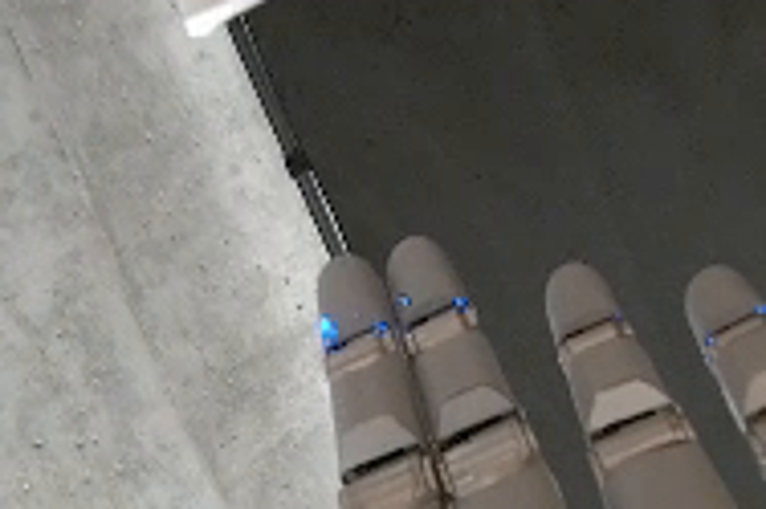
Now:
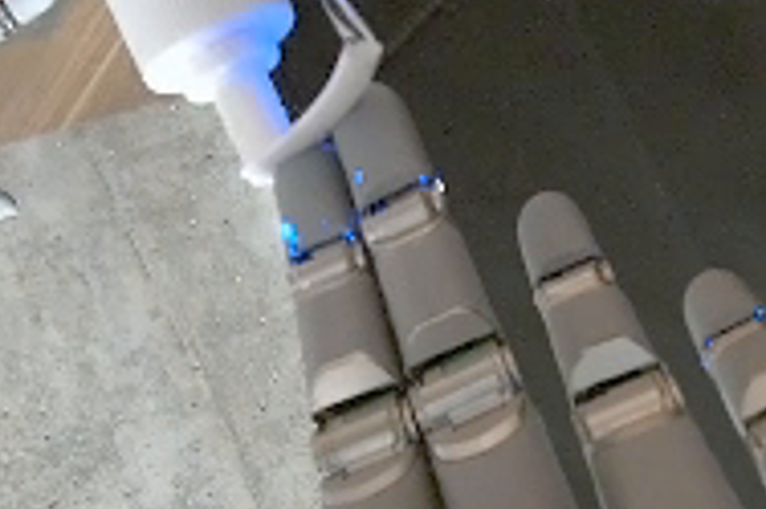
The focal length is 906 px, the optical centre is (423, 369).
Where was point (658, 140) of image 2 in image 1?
out of view
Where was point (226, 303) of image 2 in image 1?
[111, 114]
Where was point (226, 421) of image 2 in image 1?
[108, 235]
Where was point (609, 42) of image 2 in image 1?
out of view
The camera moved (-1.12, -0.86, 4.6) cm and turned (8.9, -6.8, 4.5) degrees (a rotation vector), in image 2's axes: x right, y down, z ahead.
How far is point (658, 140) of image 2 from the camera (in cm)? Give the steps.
In image 1: out of view, so can't triangulate
Depth by eye ≈ 67.9 cm
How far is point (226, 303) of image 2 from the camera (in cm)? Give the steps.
In image 1: (111, 114)
Lens distortion: small, but non-square pixels can throw off triangulation
Depth by eye ≈ 112.1 cm
